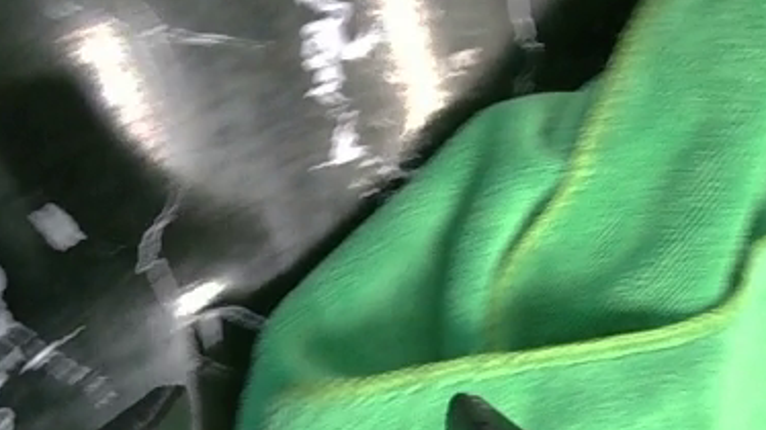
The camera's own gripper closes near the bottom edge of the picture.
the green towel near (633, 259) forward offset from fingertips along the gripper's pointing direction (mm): 60
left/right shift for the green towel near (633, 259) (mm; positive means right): +79
